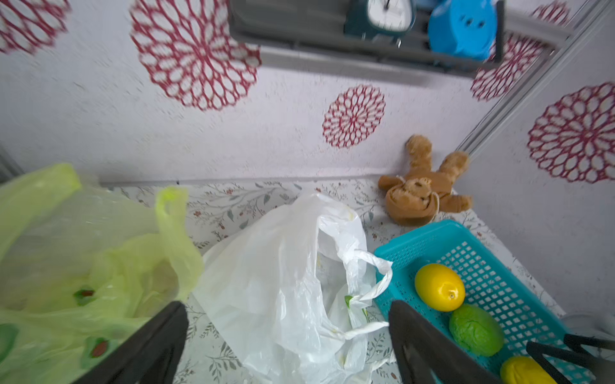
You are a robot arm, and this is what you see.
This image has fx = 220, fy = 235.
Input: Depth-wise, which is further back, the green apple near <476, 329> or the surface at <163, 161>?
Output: Of the pair the green apple near <476, 329> and the surface at <163, 161>, the one farther out is the surface at <163, 161>.
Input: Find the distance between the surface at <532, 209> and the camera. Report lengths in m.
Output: From the lens, the surface at <532, 209> is about 0.588 metres away.
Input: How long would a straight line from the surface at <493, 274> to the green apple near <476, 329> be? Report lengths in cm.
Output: The straight-line distance between the surface at <493, 274> and the green apple near <476, 329> is 11.9 centimetres.
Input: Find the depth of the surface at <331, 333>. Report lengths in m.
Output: From the viewpoint of this photo, the surface at <331, 333> is 0.268 metres away.
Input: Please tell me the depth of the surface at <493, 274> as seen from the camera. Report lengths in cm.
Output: In camera coordinates, the surface at <493, 274> has a depth of 42.8 centimetres.
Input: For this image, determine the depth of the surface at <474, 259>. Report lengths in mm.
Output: Along the camera's viewing axis, the surface at <474, 259> is 451 millimetres out.
